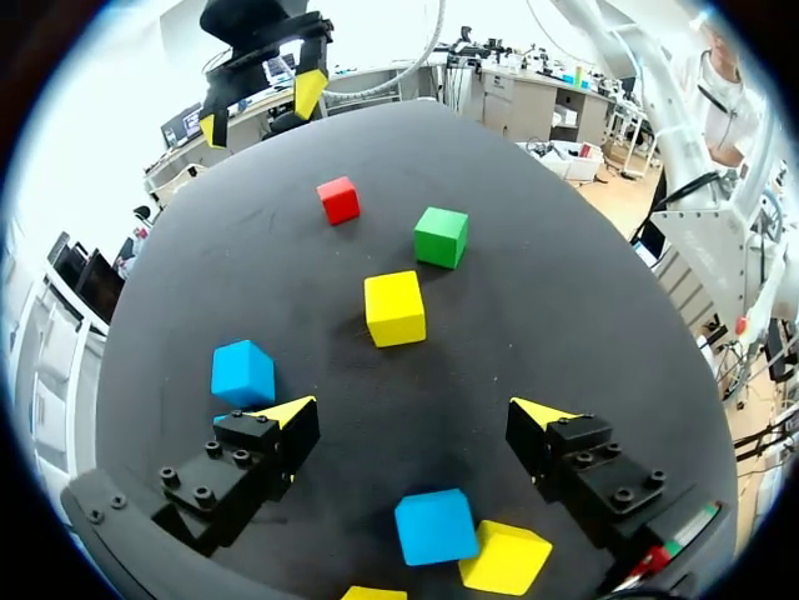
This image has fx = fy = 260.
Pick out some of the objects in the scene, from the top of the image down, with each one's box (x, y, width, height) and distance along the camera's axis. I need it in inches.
- grey desk: [97, 101, 640, 499], 6.8 in
- white box: [554, 104, 24, 22], 54.6 in
- white box: [553, 140, 51, 41], 59.0 in
- white box: [517, 142, 54, 37], 55.0 in
- red cube: [317, 176, 43, 49], 8.2 in
- green cube: [414, 208, 54, 61], 6.5 in
- yellow cube: [365, 271, 61, 77], 5.4 in
- blue cube: [211, 340, 64, 69], 4.7 in

